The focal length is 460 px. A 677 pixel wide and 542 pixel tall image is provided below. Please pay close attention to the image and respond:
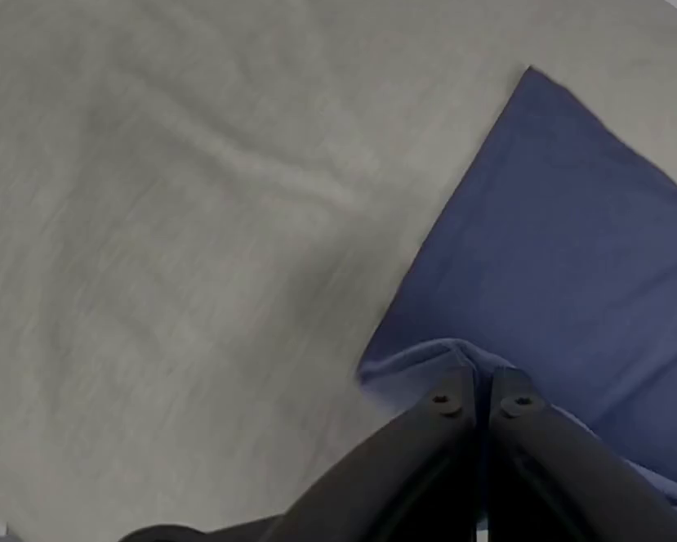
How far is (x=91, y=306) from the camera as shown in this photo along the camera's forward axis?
23.1 cm

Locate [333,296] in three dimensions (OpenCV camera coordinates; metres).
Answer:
(-0.003, 0.014, 0.266)

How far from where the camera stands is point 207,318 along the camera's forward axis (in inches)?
9.63

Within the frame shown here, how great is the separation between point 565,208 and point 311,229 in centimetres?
20.1

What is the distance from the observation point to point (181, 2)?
1.054 feet

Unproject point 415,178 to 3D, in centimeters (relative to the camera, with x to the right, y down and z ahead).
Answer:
(5.2, -6.3, 31.0)

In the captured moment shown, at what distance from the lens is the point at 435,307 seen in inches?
10.85

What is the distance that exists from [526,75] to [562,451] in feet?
1.32

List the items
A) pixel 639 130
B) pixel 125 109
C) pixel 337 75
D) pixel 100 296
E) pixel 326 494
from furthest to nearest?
pixel 639 130, pixel 337 75, pixel 125 109, pixel 100 296, pixel 326 494

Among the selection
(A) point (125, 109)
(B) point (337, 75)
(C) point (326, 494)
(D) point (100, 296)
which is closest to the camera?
(C) point (326, 494)

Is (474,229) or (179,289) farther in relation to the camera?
(474,229)

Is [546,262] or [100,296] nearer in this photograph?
[100,296]

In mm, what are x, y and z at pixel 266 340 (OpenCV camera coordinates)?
(-39, 37, 248)

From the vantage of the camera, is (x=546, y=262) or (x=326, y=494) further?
(x=546, y=262)

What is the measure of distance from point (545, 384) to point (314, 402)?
14.3cm

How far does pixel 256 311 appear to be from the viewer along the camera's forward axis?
253 millimetres

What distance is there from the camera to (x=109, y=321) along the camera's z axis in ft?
0.76

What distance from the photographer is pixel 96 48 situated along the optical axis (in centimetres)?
28.7

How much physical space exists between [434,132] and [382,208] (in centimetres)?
8.4

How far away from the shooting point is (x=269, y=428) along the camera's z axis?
0.758 feet

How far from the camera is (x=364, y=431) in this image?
0.788 ft

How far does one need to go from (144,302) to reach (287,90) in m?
0.17

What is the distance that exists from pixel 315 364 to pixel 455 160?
179 mm
